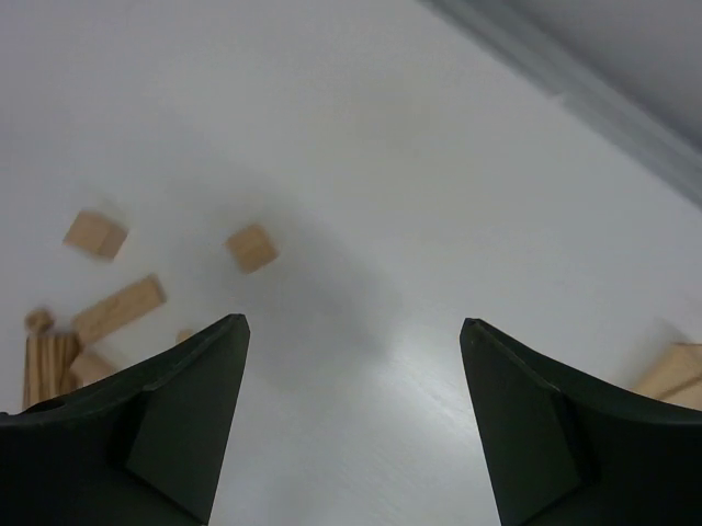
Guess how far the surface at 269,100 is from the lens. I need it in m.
0.392 m
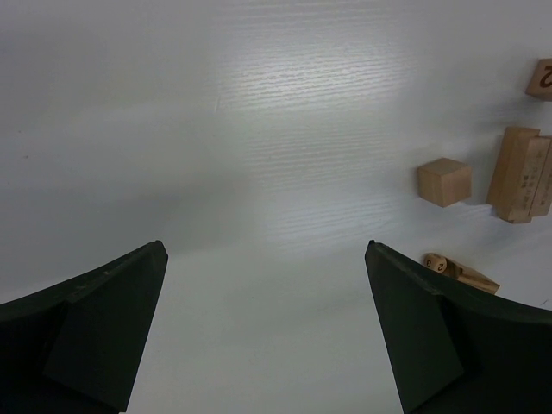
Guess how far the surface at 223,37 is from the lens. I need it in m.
0.219 m
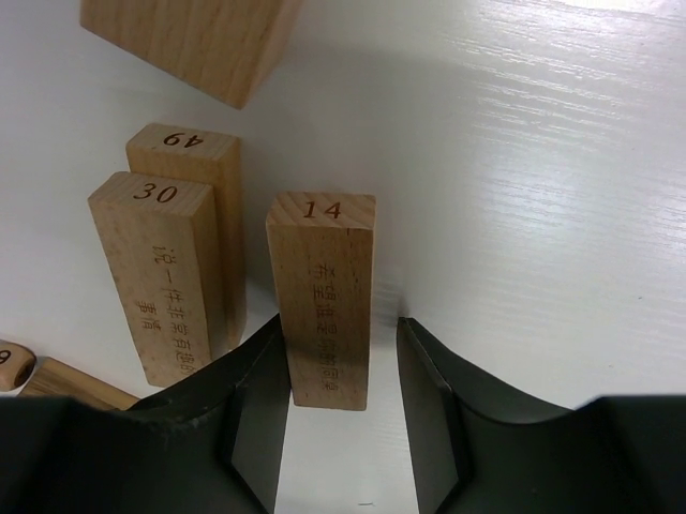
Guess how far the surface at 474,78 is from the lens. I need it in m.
0.097 m
